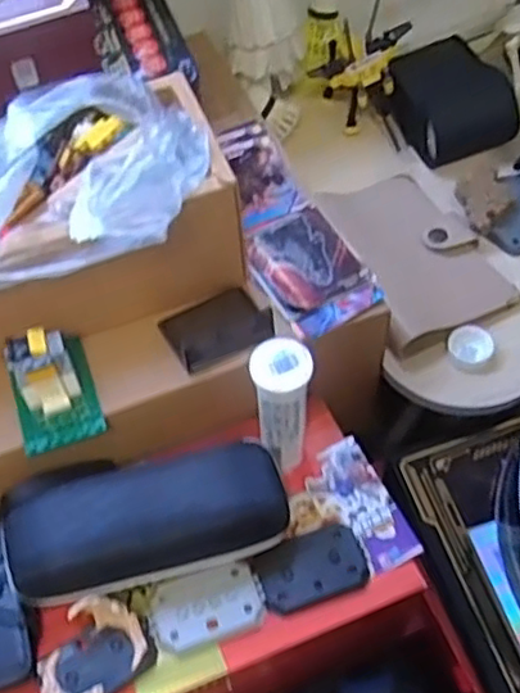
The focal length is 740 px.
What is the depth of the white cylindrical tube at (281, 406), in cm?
44.2
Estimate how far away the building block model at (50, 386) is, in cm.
43.5
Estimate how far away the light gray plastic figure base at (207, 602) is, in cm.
43.9
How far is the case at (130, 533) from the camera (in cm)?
43.9
